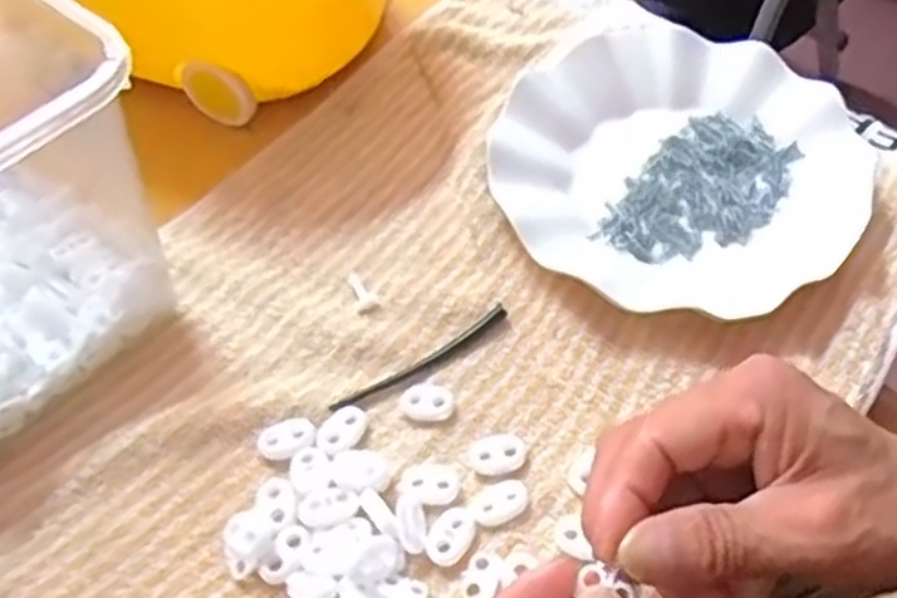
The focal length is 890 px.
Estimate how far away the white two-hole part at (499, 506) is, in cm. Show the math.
Edge pixels: (472, 516), (527, 491)
Real size ≈ 2.4 cm
Size in pixels = √((527 - 472)² + (516 - 491)²) = 60 px
Distance = focal length · real size / size in pixels = 890 · 2.4 / 60 = 35.6 cm
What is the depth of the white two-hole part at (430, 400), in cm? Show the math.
Edge pixels: (398, 404), (455, 403)
Real size ≈ 2.4 cm
Size in pixels = √((455 - 398)² + (404 - 403)²) = 57 px
Distance = focal length · real size / size in pixels = 890 · 2.4 / 57 = 37.5 cm
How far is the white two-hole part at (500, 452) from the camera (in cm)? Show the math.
Edge pixels: (466, 455), (526, 455)
Real size ≈ 2.5 cm
Size in pixels = 526 - 466 = 60 px
Distance = focal length · real size / size in pixels = 890 · 2.5 / 60 = 37.1 cm
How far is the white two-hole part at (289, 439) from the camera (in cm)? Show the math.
Edge pixels: (258, 452), (315, 426)
Real size ≈ 2.5 cm
Size in pixels = √((315 - 258)² + (452 - 426)²) = 63 px
Distance = focal length · real size / size in pixels = 890 · 2.5 / 63 = 35.3 cm
